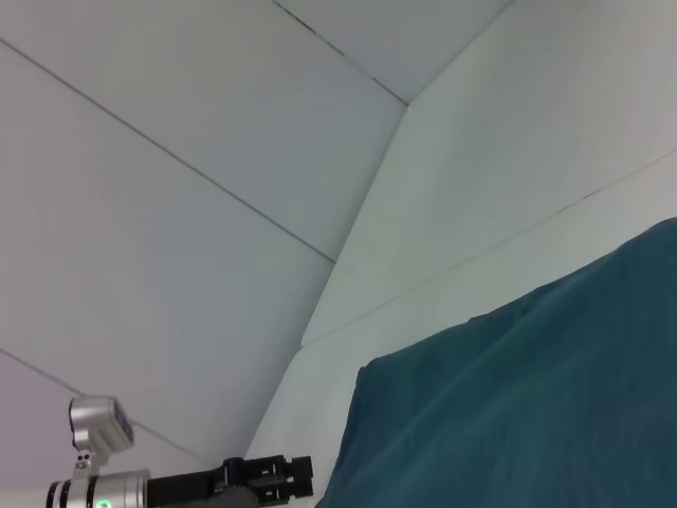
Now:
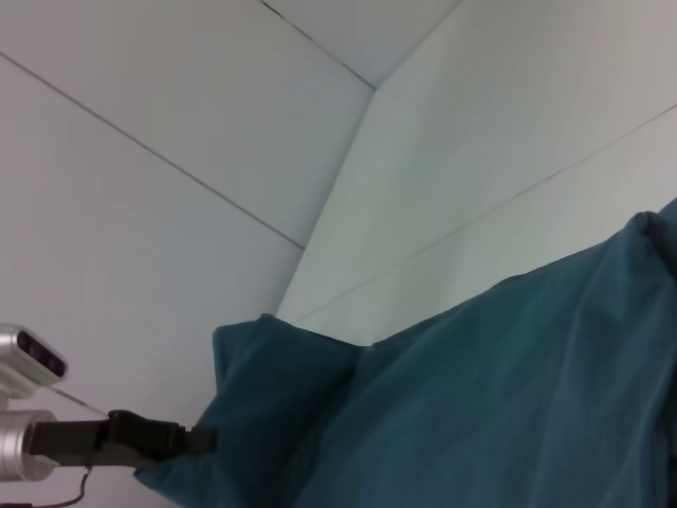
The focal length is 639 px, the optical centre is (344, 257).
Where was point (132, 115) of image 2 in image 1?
[170, 130]
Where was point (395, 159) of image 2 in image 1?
[427, 174]
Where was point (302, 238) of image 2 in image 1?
[332, 252]
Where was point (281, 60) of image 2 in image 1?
[315, 76]
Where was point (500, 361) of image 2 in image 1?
[539, 380]
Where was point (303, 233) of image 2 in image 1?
[333, 246]
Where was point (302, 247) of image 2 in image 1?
[332, 260]
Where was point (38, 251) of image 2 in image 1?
[77, 261]
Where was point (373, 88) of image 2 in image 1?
[406, 104]
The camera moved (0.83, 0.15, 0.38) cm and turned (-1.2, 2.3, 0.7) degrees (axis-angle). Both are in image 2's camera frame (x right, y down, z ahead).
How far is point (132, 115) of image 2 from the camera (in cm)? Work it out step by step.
Match in image 1: (170, 130)
Lens distortion: small
Without the rotation = (170, 130) rotated by (1.2, -2.3, -0.7) degrees = (140, 117)
Shift in x = 140 - 132 = 8 px, too small to triangulate
Depth ≈ 106.3 cm
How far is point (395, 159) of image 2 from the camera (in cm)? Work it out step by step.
Match in image 1: (427, 174)
Lens distortion: small
Without the rotation = (427, 174) rotated by (1.2, -2.3, -0.7) degrees = (400, 160)
Shift in x = 400 - 395 = 5 px, too small to triangulate
Depth ≈ 97.1 cm
